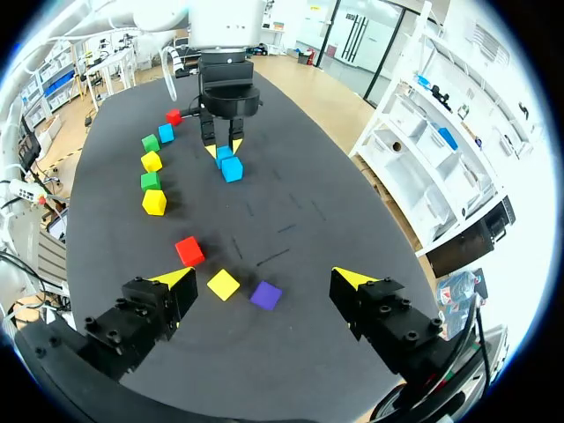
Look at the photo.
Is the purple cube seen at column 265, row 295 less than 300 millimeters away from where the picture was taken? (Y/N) Y.
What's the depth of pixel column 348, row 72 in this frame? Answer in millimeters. 3126 millimeters.
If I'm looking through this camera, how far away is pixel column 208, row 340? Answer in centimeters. 19.2 centimeters.
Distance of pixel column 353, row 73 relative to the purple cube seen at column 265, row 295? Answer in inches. 183.3 inches.
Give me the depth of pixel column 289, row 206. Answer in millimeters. 327 millimeters.
